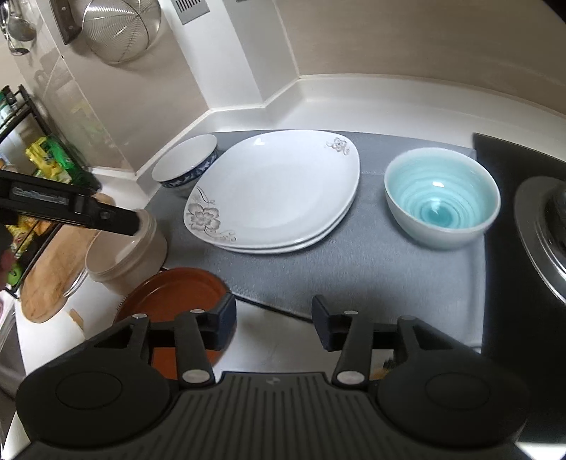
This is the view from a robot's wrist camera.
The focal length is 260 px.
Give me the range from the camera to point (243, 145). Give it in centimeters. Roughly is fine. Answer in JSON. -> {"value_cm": 38}
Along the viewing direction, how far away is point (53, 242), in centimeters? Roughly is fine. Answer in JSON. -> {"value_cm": 50}
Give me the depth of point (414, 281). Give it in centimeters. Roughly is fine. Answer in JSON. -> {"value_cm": 21}
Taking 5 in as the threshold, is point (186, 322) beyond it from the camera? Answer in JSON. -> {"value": false}
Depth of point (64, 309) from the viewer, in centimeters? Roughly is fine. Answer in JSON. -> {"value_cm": 34}
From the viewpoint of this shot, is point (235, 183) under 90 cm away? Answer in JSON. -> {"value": true}
